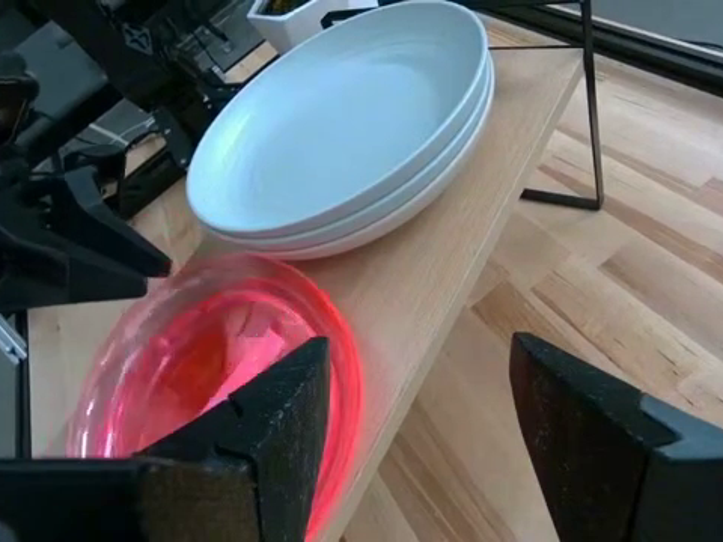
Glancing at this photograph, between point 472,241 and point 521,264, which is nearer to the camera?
point 472,241

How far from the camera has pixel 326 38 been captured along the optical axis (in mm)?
347

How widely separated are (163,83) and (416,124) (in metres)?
0.467

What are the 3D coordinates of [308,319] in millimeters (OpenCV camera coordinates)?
(-28, 26, 261)

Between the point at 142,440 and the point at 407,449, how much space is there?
18.1cm

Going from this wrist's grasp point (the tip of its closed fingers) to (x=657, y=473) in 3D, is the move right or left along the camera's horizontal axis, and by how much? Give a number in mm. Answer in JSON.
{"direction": "right", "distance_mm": 22}

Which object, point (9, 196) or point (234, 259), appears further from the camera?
point (234, 259)

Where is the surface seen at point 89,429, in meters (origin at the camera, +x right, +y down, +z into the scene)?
(-0.152, 0.089, 0.276)

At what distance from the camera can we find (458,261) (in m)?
0.245

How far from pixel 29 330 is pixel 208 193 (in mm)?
526

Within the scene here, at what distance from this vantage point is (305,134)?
32.5 centimetres

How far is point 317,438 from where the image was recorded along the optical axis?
0.090 metres

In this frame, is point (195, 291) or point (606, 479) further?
point (195, 291)

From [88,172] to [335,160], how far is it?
0.140 m

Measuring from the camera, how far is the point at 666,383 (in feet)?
1.001

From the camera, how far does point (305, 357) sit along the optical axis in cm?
9.1

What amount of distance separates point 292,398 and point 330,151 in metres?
0.249

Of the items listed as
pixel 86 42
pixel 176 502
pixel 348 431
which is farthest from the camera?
pixel 86 42

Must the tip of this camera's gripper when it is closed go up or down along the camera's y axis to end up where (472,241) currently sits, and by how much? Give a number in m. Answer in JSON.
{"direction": "up", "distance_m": 0.034}

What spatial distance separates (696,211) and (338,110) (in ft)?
0.904

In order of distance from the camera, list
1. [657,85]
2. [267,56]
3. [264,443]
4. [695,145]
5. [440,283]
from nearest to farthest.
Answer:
[264,443]
[440,283]
[695,145]
[657,85]
[267,56]

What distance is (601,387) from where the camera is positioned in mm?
76

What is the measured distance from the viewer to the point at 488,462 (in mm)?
326

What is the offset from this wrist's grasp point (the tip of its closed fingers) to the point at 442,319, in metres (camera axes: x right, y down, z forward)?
(0.025, 0.005, 0.123)

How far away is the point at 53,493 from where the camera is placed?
0.117ft

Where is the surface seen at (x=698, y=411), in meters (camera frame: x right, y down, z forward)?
(0.206, 0.086, 0.289)

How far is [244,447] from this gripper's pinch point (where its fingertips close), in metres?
0.057
